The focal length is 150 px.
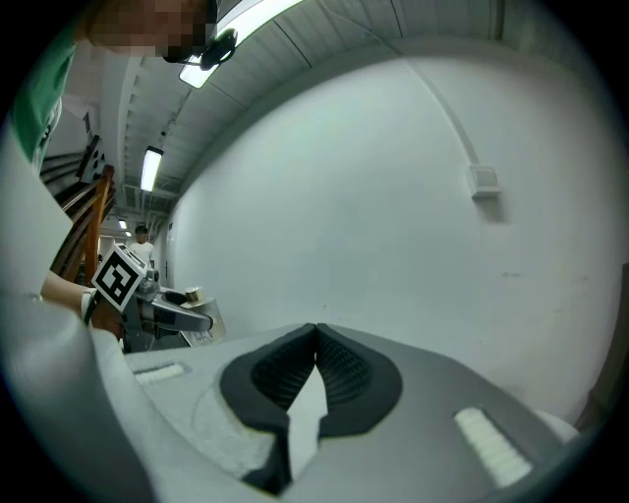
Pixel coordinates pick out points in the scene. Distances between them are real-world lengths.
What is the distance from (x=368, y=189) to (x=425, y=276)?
328 millimetres

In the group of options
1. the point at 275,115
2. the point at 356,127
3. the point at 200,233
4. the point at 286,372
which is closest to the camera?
the point at 286,372

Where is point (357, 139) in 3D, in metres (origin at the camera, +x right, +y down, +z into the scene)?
(0.163, -0.438, 0.497)

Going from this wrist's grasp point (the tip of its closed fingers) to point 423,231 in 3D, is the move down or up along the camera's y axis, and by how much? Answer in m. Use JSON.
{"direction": "up", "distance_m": 0.109}

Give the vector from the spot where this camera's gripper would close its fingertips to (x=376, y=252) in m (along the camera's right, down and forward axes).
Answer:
(0.194, -0.046, 0.331)

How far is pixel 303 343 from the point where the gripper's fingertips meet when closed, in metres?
0.018

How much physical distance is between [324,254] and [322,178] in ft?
1.004

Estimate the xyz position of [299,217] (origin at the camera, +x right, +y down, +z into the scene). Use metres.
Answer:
(-0.069, -0.135, 0.597)

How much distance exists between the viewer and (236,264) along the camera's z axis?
791 mm

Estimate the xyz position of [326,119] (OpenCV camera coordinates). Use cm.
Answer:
(5.1, -63.4, 57.8)

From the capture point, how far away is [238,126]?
1062 mm

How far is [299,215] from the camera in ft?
1.960

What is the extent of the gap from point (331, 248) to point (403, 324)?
0.335 metres

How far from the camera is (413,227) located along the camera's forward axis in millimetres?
389

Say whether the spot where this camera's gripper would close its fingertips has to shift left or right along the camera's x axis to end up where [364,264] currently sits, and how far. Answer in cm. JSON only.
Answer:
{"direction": "right", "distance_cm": 15.8}

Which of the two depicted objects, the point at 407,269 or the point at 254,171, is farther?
the point at 254,171

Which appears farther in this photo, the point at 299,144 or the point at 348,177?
the point at 299,144

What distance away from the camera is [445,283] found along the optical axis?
329 millimetres

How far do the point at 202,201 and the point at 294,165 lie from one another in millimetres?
1141

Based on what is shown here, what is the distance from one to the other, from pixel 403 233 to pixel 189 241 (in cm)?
185.1

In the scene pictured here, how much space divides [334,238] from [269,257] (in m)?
0.321

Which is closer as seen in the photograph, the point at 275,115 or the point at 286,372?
the point at 286,372

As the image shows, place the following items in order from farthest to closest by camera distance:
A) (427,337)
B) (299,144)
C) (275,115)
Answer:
(275,115), (299,144), (427,337)

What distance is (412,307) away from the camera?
36.8 centimetres

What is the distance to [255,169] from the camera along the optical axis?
2.607 ft

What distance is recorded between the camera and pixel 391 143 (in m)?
0.430

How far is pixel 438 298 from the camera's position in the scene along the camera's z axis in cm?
33.4
